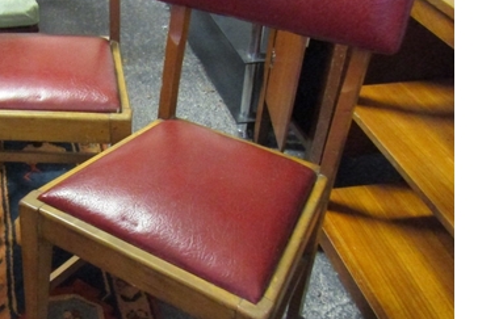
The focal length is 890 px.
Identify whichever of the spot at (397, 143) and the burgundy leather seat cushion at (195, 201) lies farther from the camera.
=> The spot at (397, 143)
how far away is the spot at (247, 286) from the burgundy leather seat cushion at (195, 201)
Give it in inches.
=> 6.3 inches
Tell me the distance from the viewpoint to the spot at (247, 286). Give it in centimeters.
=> 119.3 centimeters
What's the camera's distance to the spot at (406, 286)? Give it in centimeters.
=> 158.0 centimeters
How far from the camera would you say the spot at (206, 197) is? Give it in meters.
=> 1.292 meters
